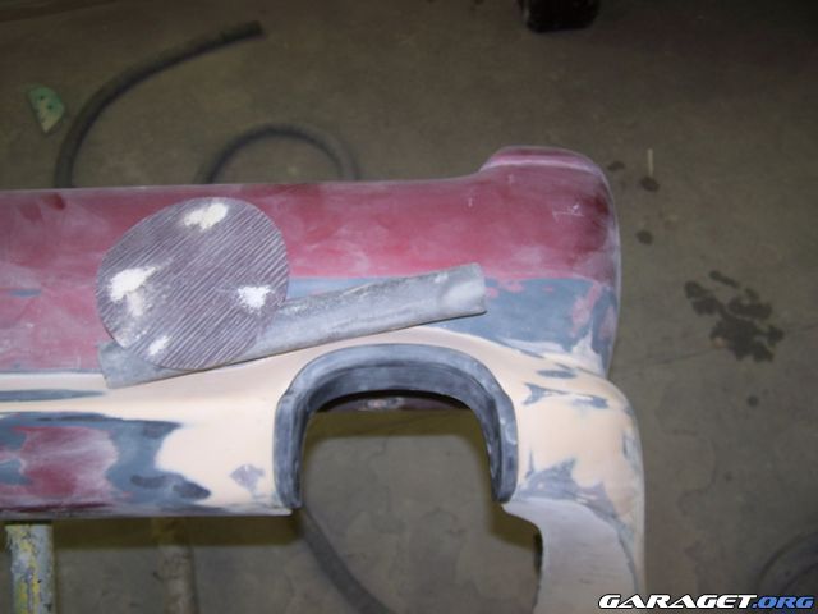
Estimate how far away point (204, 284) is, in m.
0.692
